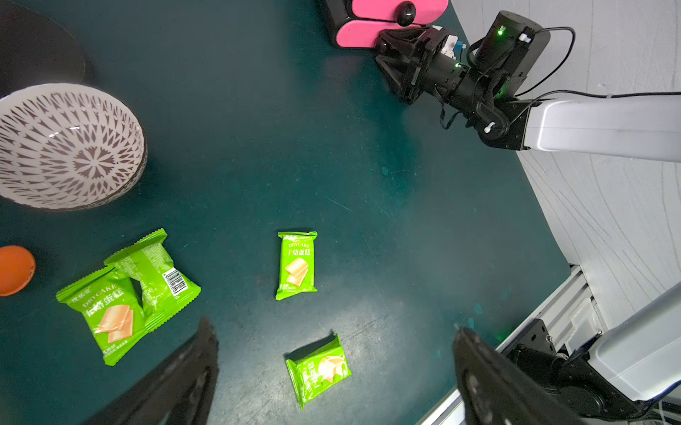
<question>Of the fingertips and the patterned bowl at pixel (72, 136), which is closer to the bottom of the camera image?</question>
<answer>The fingertips are nearer the bottom of the camera image than the patterned bowl at pixel (72, 136).</answer>
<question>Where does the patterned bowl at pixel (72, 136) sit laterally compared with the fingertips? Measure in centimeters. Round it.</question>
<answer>About 27 cm left, I think.</answer>
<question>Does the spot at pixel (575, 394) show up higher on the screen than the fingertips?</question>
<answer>No.</answer>
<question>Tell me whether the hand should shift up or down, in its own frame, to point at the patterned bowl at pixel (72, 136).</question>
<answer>You'd move up.</answer>
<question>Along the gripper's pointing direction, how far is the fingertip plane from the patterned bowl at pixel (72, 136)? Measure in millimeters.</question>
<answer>That'd be 186 mm.</answer>
